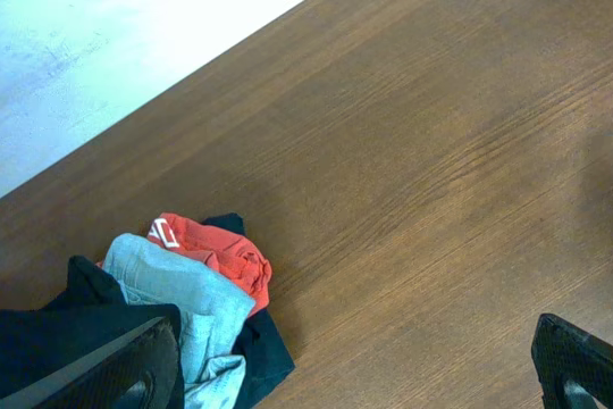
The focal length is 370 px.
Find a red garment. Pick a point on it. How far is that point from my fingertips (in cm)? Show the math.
Where the fingertips would meet: at (353, 335), depth ≈ 9.5 cm
Red garment: at (206, 243), depth ≈ 43.8 cm
Ahead = object depth − fingertip depth = 43.8 − 9.5 = 34.3 cm
Right of the fingertips ≈ -17.9 cm
Down from the fingertips ≈ 1.2 cm
Distance = √(ahead² + right² + down²) = √(34.3² + (-17.9)² + 1.2²) = 38.7 cm
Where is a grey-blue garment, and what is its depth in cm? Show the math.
Pixel: (160, 277)
Edges: (154, 244), (239, 385)
Apparent size = √((239 − 154)² + (385 − 244)²) = 165 px
Physical size ≈ 16.5 cm
Depth = focal length × physical size / apparent size = 370 × 16.5 / 165 = 37.0 cm
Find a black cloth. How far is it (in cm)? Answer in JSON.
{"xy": [47, 336], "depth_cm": 29.6}
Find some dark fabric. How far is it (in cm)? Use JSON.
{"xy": [259, 345], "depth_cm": 39.3}
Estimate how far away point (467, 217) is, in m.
0.445
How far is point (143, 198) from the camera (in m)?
0.553
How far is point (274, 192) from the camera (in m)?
0.510
